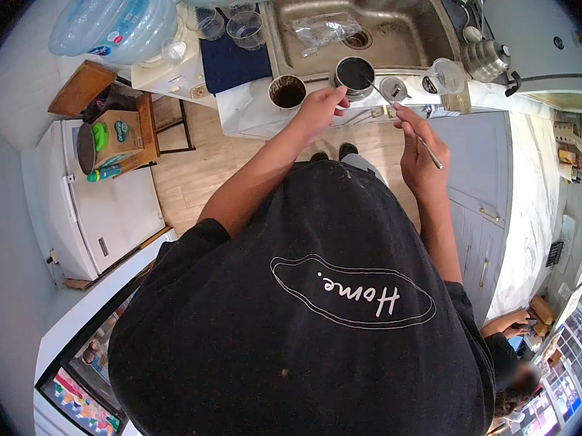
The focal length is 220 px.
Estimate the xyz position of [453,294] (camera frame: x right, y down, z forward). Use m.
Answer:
(0.268, 0.124, 0.282)

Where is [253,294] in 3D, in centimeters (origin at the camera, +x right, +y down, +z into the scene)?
(-5.0, 10.0, 27.7)

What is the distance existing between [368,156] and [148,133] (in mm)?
1293

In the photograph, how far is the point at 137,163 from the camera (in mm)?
1022

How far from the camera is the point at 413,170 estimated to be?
0.274 m

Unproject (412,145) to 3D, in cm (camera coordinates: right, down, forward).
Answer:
(16.2, -9.8, 25.8)

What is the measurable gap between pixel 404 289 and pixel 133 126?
125.7 centimetres

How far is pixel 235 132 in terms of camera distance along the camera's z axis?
0.533 metres

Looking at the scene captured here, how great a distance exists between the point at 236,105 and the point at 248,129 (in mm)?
73

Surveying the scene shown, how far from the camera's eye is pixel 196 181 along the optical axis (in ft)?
4.749

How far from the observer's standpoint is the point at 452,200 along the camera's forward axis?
933 mm

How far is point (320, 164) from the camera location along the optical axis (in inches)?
15.04

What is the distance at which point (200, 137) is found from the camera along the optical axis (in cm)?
135.3

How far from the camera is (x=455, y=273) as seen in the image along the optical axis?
29.9 centimetres

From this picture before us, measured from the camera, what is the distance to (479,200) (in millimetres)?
738

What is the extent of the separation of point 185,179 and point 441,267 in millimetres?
1570

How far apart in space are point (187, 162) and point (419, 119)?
1.517m
